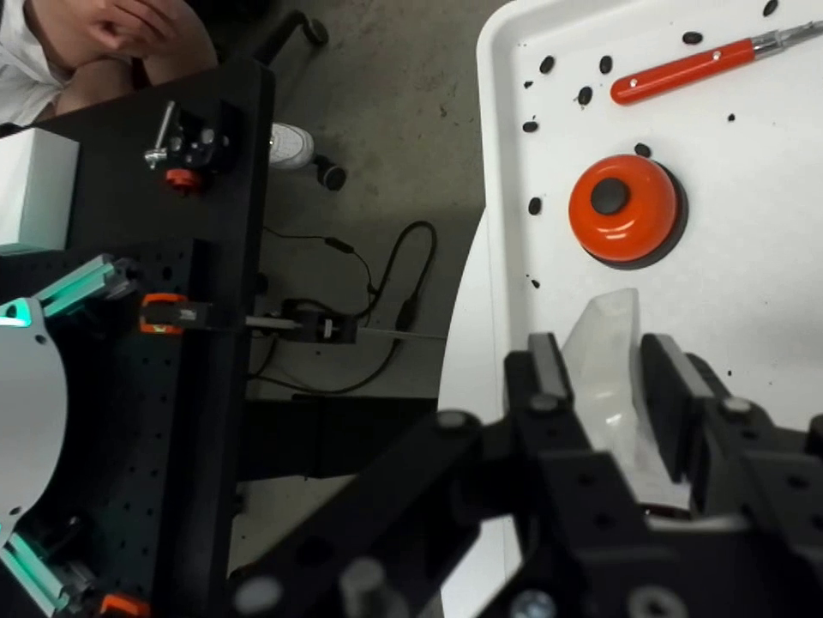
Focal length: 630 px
What width must the gripper clear to close on the red-orange bell-like knob?
approx. 2.6 inches

distance from the spoon at pixel (687,74) to the red-orange bell-like knob at pixel (625,210)?
approx. 3.9 inches

What depth does the camera see the red-orange bell-like knob at?
approx. 14.5 inches

